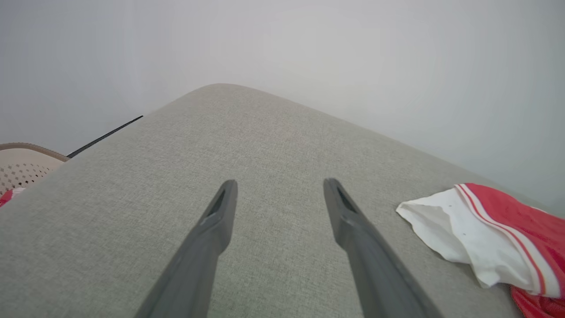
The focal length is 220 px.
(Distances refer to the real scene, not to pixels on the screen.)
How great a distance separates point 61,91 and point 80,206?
630mm

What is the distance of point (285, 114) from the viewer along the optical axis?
0.40m

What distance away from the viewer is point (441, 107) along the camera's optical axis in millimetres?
543

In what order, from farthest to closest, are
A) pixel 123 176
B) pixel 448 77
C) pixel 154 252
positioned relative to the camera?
pixel 448 77 > pixel 123 176 > pixel 154 252

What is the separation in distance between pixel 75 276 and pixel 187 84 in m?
0.65

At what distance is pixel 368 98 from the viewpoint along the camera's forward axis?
576 millimetres

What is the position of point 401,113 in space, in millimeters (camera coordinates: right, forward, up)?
(323, 575, 106)

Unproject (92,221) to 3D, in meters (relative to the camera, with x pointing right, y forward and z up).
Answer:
(-0.162, 0.183, -0.059)

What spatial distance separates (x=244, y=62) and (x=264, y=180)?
0.47m

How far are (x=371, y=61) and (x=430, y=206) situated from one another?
0.41 metres

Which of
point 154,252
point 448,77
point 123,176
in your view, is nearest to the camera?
point 154,252

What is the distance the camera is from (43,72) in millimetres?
531

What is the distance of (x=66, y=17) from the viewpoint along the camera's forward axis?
523 mm

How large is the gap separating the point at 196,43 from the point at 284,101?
363 mm

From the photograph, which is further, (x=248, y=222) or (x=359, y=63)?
(x=359, y=63)

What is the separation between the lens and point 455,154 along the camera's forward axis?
599 millimetres

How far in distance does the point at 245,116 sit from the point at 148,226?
0.22 meters

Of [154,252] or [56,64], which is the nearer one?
[154,252]

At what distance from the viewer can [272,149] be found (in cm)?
30.1

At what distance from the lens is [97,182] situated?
0.21 metres

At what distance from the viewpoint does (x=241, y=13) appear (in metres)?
0.55

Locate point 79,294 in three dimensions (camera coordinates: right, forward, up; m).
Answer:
(-0.139, 0.143, -0.098)

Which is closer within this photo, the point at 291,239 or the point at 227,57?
the point at 291,239
